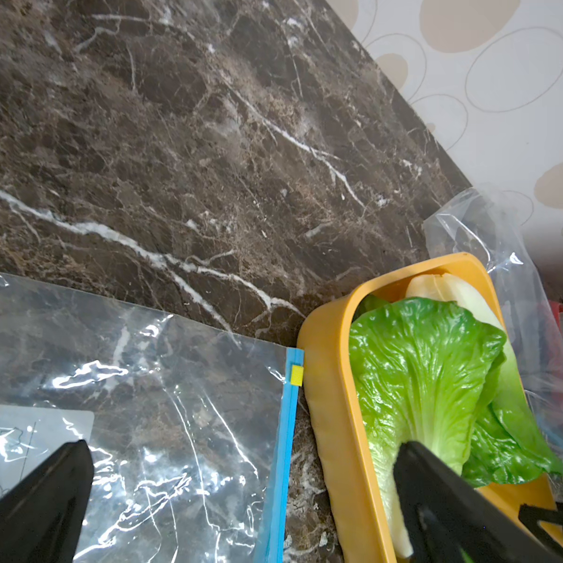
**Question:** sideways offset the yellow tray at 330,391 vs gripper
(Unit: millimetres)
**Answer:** Right by 65 mm.

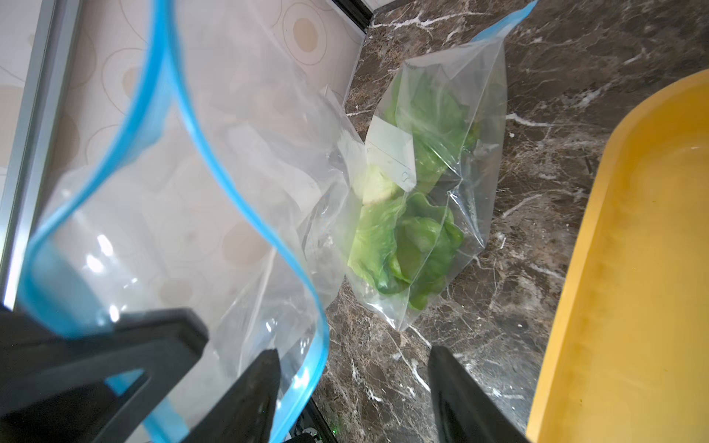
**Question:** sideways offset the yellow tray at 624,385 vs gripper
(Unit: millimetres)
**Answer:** Right by 212 mm.

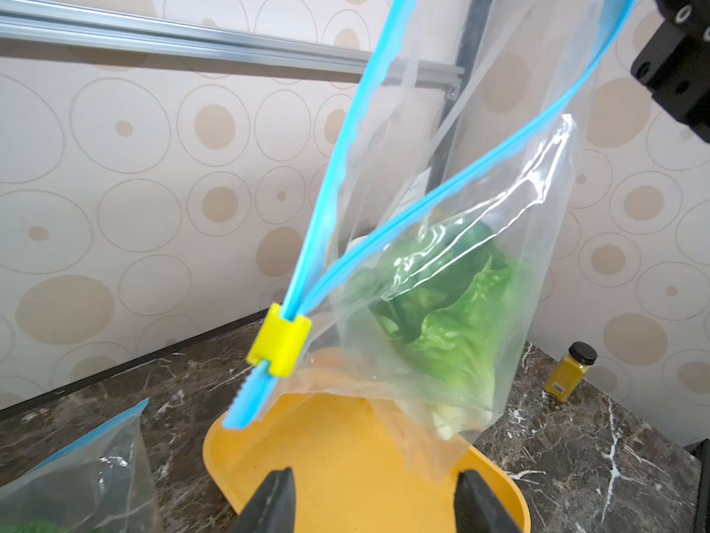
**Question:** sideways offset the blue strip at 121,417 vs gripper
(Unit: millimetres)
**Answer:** Left by 235 mm.

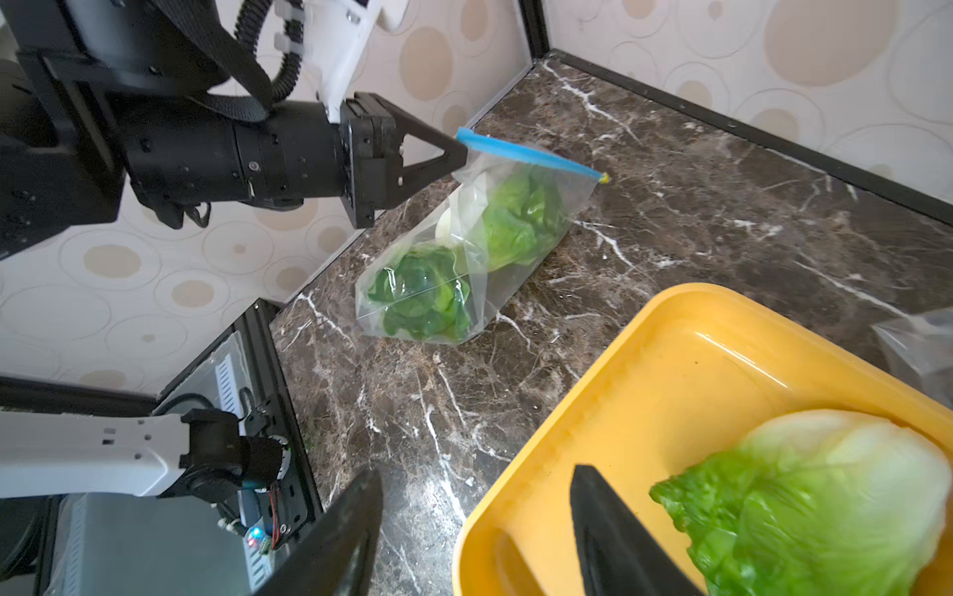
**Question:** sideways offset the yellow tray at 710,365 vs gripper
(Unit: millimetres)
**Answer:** Right by 235 mm.

